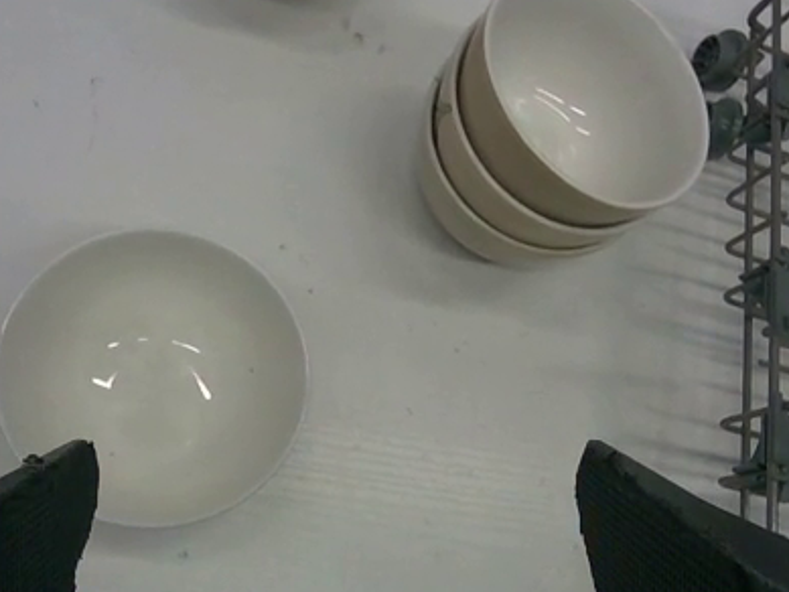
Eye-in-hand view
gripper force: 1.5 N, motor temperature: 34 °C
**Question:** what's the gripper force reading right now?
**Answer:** the gripper force is 1.5 N.

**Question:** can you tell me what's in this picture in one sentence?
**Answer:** a single pale bowl sits on the left and a tilted stack of similar bowls is at the upper right, next to a metal wire rack, with dark gripper fingers at the bottom corners.

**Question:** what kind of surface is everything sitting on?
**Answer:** it's a flat white surface with a few small specks and marks on it.

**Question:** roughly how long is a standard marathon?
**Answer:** a marathon is about 42.2 kilometres, or 26.2 miles.

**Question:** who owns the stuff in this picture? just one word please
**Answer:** unknown

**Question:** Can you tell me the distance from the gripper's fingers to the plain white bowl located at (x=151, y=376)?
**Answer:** About 23.0 cm.

